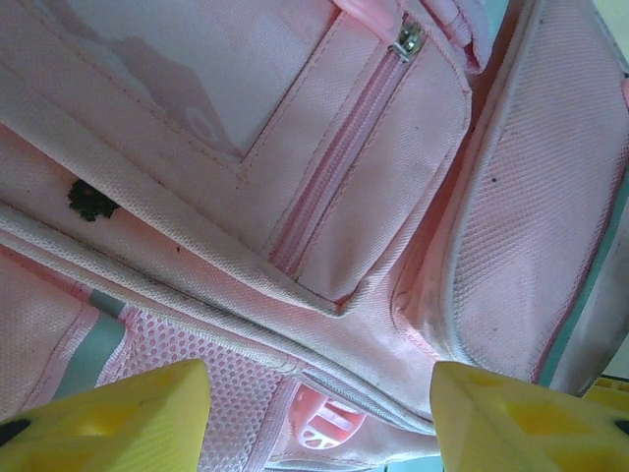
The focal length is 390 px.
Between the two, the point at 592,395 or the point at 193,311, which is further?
the point at 592,395

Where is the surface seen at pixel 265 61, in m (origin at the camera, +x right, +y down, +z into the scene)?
(-0.013, -0.050, 0.110)

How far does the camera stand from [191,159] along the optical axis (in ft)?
0.318

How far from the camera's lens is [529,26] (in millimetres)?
165

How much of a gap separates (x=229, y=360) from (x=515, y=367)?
129 mm

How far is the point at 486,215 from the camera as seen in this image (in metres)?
0.152

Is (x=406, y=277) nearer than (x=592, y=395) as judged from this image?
Yes

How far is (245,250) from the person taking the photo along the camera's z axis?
10.0 cm

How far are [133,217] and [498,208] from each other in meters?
0.134

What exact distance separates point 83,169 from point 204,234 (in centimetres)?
2.9

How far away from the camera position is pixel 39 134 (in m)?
0.075

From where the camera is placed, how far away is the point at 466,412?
7.4 centimetres

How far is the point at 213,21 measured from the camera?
101mm

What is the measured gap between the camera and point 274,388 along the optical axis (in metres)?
0.143

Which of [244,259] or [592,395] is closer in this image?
[244,259]

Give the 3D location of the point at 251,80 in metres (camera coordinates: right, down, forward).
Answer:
(-0.017, -0.044, 0.107)

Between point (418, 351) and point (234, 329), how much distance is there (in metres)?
0.086

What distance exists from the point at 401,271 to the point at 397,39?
0.268 ft

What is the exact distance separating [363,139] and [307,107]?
0.021m

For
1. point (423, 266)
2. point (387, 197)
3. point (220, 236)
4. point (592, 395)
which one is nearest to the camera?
point (220, 236)

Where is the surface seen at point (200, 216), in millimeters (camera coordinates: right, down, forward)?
(-27, -5, 95)

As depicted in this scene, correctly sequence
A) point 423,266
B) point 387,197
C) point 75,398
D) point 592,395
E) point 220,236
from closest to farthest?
point 75,398
point 220,236
point 387,197
point 423,266
point 592,395

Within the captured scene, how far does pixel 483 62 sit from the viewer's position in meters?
0.160
